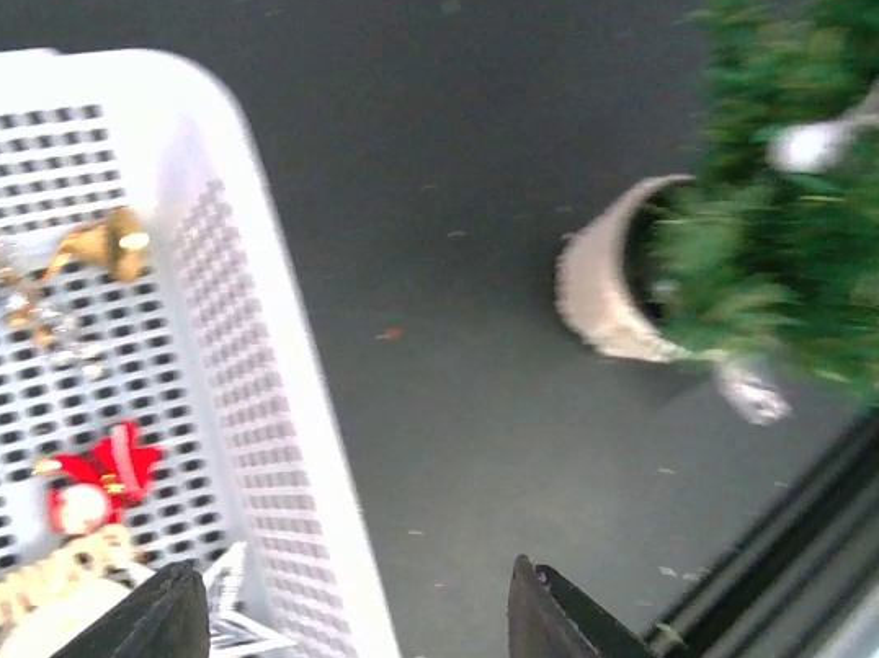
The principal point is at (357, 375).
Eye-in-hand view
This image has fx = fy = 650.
Operator: In the camera frame (x right, y down, z forward), what are the coordinates of the gold bell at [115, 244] if the origin is placed at the point where the gripper's fingertips meet? Use millimeters.
Robot: (-121, -98, 221)
